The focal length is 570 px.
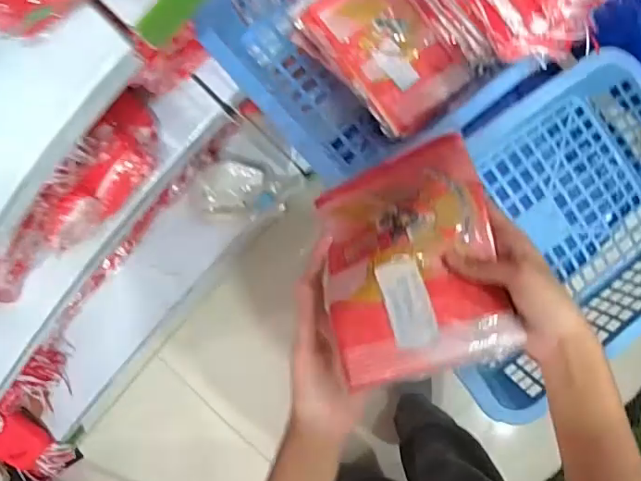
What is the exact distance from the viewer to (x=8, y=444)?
3.936 ft

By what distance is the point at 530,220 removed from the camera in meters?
0.751

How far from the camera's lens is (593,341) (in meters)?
0.381

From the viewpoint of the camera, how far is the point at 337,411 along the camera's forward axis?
42.4 cm

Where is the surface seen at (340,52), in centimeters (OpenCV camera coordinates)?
(2.3, -24.0, 70.0)

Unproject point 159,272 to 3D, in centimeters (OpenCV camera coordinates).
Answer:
(-33.0, 6.1, 113.1)

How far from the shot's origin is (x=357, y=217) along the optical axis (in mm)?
458

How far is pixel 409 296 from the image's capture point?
1.322ft

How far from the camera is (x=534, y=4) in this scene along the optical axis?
56.2 centimetres

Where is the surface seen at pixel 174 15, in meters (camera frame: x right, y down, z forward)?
(-0.123, -0.187, 0.436)

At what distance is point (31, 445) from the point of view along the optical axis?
1.251 metres

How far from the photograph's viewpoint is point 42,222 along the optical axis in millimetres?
685

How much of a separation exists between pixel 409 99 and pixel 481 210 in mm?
319
